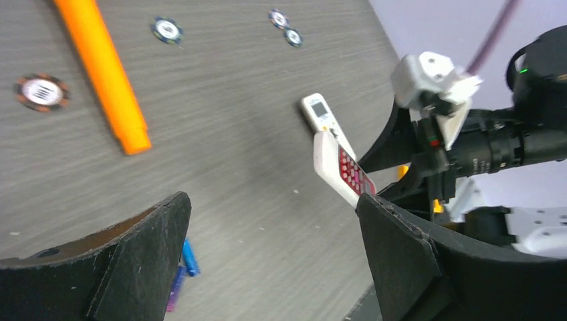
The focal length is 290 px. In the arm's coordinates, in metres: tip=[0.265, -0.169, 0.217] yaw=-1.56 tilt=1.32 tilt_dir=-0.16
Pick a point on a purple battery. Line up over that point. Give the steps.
Purple battery: at (184, 271)
Spot straight below the gripper: (170, 240)
Gap right in the picture ≈ 0.017 m
Gap up in the picture ≈ -0.030 m
Picture right, in the arm's axes = (cos(yaw), sin(yaw)) = (cos(-1.56), sin(-1.56)) = (0.011, -1.000)
Picture up, in the arm's axes = (-sin(yaw), cos(yaw)) = (1.000, 0.011)
Move = gap right × picture right + gap up × picture up = 0.017 × (0.011, -1.000) + (-0.030) × (1.000, 0.011) = (-0.030, -0.017) m
Target = tip + move = (0.265, -0.169) + (-0.030, -0.017) = (0.235, -0.186) m
Length of the move = √((-0.030)² + (-0.017)²) = 0.034 m
Lined up to begin with (within 0.02 m)? 0.034 ≥ 0.02, so no
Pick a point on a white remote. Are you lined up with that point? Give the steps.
White remote: at (315, 108)
Spot straight below the gripper: (170, 240)
Gap right in the picture ≈ 0.191 m
Gap up in the picture ≈ 0.220 m
Picture right, in the arm's axes = (cos(yaw), sin(yaw)) = (cos(-1.56), sin(-1.56)) = (0.011, -1.000)
Picture up, in the arm's axes = (-sin(yaw), cos(yaw)) = (1.000, 0.011)
Move = gap right × picture right + gap up × picture up = 0.191 × (0.011, -1.000) + 0.220 × (1.000, 0.011) = (0.222, -0.189) m
Target = tip + move = (0.265, -0.169) + (0.222, -0.189) = (0.487, -0.358) m
Length of the move = √(0.222² + (-0.189)²) = 0.292 m
Lined up (within 0.02 m)? 0.292 ≥ 0.02, so no
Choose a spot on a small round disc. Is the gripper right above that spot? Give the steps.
Small round disc: at (42, 91)
Spot straight below the gripper: (170, 240)
Gap right in the picture ≈ -0.143 m
Gap up in the picture ≈ 0.131 m
Picture right, in the arm's axes = (cos(yaw), sin(yaw)) = (cos(-1.56), sin(-1.56)) = (0.011, -1.000)
Picture up, in the arm's axes = (-sin(yaw), cos(yaw)) = (1.000, 0.011)
Move = gap right × picture right + gap up × picture up = -0.143 × (0.011, -1.000) + 0.131 × (1.000, 0.011) = (0.129, 0.144) m
Target = tip + move = (0.265, -0.169) + (0.129, 0.144) = (0.394, -0.025) m
Length of the move = √(0.129² + 0.144²) = 0.193 m
Lined up (within 0.02 m)? 0.193 ≥ 0.02, so no
